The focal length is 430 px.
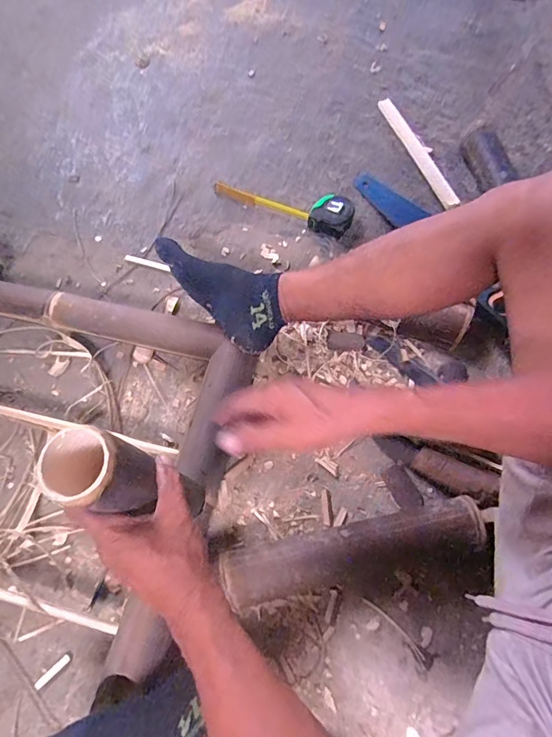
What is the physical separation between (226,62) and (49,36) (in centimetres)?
48.0

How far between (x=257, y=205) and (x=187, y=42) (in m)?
0.546

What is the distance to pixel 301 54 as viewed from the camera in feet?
3.372

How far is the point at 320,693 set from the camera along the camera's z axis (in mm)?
553

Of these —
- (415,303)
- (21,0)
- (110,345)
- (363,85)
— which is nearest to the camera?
(415,303)

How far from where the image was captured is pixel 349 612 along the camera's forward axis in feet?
1.913

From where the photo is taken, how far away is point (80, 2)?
3.668ft

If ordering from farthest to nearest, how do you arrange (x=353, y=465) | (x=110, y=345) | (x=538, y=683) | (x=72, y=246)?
(x=72, y=246), (x=110, y=345), (x=353, y=465), (x=538, y=683)

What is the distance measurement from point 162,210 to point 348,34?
0.675 m

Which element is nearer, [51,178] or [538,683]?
[538,683]

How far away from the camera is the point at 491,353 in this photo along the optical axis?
27.84 inches

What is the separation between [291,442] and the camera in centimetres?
38.0

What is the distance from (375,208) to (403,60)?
0.482 metres

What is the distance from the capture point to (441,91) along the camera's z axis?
38.52 inches

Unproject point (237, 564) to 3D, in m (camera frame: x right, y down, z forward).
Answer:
(-0.050, 0.252, 0.547)

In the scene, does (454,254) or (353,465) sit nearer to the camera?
(454,254)

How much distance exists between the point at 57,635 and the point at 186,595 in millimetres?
381

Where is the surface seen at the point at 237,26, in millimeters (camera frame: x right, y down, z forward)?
(-95, -849, 1058)

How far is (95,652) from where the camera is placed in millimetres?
579

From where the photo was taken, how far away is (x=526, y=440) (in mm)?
347

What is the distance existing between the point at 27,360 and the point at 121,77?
724 millimetres

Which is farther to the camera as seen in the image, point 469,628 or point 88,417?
point 88,417

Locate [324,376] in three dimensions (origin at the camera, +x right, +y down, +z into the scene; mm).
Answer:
(81, 13, 715)
